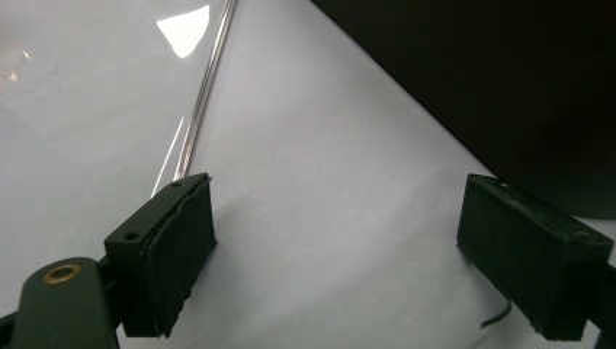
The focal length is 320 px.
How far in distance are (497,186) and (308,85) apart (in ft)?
0.278

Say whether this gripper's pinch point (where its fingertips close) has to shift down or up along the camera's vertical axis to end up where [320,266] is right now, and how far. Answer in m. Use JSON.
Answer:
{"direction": "down", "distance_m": 0.022}

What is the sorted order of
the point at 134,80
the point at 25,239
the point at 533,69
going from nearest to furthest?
1. the point at 533,69
2. the point at 25,239
3. the point at 134,80

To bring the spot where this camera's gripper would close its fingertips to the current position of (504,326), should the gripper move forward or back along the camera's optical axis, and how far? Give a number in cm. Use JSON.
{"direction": "back", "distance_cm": 2.7}

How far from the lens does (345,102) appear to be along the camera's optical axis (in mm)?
132

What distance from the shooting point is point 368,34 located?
0.444 ft

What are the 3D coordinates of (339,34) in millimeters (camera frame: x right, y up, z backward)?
(15, 67, -150)

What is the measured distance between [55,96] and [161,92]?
45mm

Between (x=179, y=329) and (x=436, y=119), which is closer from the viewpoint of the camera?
(x=179, y=329)

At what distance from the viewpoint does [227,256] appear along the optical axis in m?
0.093

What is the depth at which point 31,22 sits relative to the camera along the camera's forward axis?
0.505 ft

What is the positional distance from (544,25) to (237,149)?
0.100 meters

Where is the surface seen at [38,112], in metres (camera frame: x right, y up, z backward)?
(-0.110, 0.025, -0.128)

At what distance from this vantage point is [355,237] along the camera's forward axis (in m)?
0.106

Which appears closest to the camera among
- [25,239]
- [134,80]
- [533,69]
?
[533,69]

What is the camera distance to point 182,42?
14.8 centimetres

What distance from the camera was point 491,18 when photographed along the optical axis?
0.282 feet

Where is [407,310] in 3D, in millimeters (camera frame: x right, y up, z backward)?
(30, -41, -95)

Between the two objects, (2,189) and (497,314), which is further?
(2,189)

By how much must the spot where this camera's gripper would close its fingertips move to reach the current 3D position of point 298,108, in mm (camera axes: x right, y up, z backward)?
(-14, 35, -17)

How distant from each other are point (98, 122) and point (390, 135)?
0.386 feet

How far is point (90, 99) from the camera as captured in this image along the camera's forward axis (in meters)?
0.133

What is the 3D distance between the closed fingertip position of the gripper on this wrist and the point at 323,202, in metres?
0.005

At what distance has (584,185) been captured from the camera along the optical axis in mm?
90

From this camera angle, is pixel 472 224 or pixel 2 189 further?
pixel 2 189

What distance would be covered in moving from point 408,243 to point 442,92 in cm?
5.6
